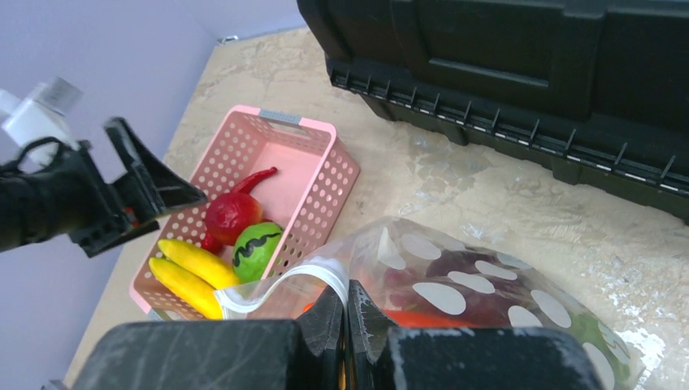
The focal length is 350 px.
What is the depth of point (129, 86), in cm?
66.2
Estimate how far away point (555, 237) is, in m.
0.331
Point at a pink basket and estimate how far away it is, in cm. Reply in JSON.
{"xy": [264, 138], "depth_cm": 55.5}
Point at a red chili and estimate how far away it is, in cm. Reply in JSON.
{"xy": [244, 186], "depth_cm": 52.9}
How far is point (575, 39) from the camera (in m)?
0.189
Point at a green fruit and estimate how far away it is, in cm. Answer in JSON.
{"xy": [259, 237], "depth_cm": 40.0}
